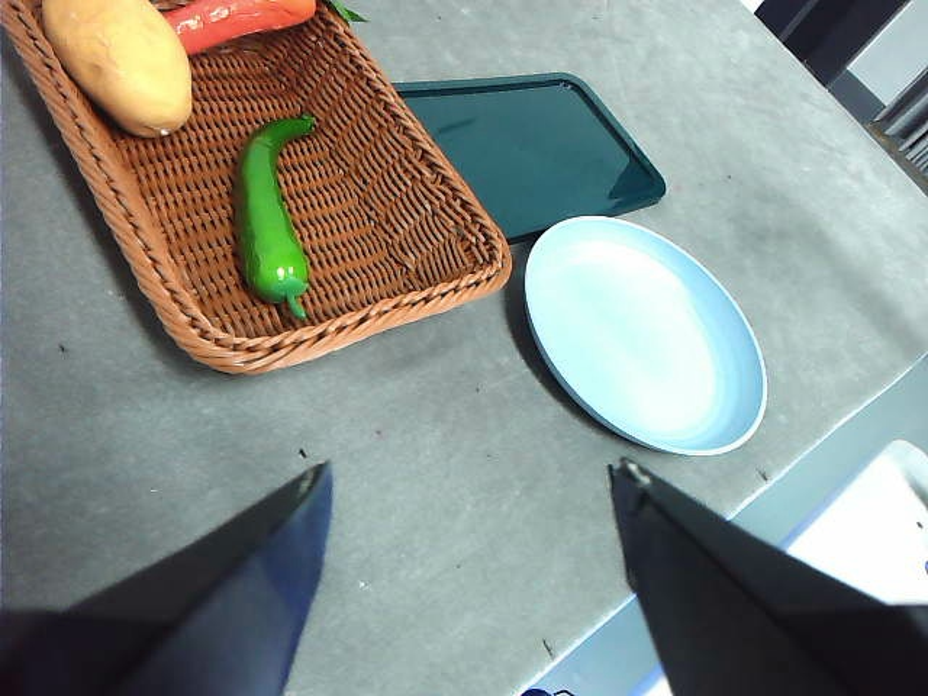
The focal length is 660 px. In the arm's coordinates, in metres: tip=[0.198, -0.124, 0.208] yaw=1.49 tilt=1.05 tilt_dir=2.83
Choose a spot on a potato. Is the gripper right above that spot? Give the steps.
Potato: pixel (121, 61)
Going straight down, the gripper lands at: (301, 676)
Error right in the image: about -0.146 m
Error up in the image: about 0.261 m
Image right, in the arm's axes = (cos(yaw), sin(yaw)) = (cos(1.49), sin(1.49)) = (0.081, 0.997)
Image up, in the arm's axes = (-sin(yaw), cos(yaw)) = (-0.997, 0.081)
Move = error right * image right + error up * image up = -0.146 * (0.081, 0.997) + 0.261 * (-0.997, 0.081) = (-0.272, -0.124) m
Goal = tip + move = (0.198, -0.124) + (-0.272, -0.124) = (-0.074, -0.248) m
Distance to move = sqrt((-0.272)^2 + (-0.124)^2) = 0.299 m
Lined up (within 0.02 m)? 0.299 >= 0.02, so no
